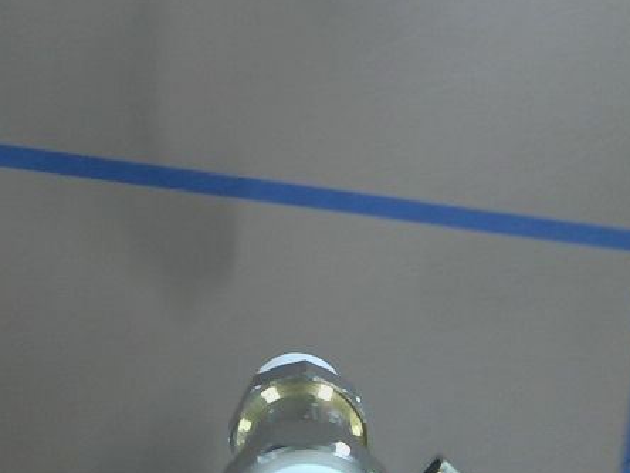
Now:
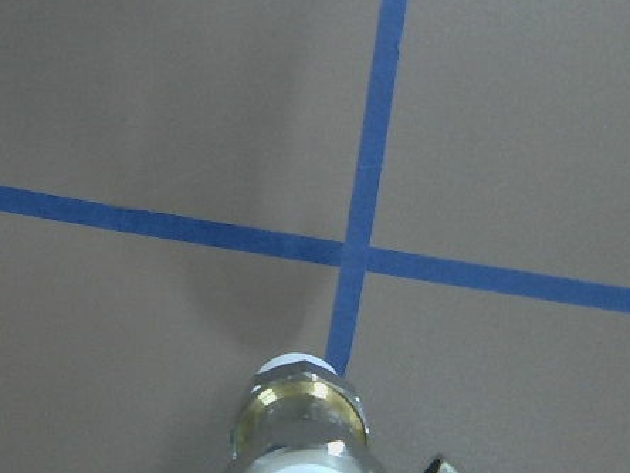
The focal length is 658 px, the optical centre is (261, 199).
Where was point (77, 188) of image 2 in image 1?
[445, 195]
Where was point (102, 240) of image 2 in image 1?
[467, 238]
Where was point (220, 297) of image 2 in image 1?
[565, 281]
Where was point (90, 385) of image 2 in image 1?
[459, 362]
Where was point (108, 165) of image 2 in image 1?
[470, 175]
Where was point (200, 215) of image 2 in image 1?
[546, 213]
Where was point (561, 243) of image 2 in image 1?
out of view
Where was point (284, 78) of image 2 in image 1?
[608, 101]
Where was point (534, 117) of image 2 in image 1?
out of view
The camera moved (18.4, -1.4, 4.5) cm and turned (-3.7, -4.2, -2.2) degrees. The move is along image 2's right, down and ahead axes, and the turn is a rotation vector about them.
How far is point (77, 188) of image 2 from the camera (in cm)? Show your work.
In image 1: (445, 195)
Lens distortion: small
Without the rotation = (445, 195) rotated by (3.7, 4.2, 2.2) degrees = (500, 160)
Disparity in x = 500 − 77 = 423 px
Pixels from centre = 500 − 261 = 239 px
Depth = (focal length × move right − pixels from centre × move ahead) / disparity = (658 × 18.4 − 239 × 4.5) / 423 = (12107.2 − 1075.5) / 423 = 11031.7 / 423 = 26.1 cm
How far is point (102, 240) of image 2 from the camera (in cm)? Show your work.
In image 1: (467, 238)
Lens distortion: small
Without the rotation = (467, 238) rotated by (3.7, 4.2, 2.2) degrees = (520, 205)
Disparity in x = 520 − 102 = 418 px
Pixels from centre = 520 − 261 = 259 px
Depth = (focal length × move right − pixels from centre × move ahead) / disparity = (658 × 18.4 − 259 × 4.5) / 418 = (12107.2 − 1165.5) / 418 = 10941.7 / 418 = 26.2 cm
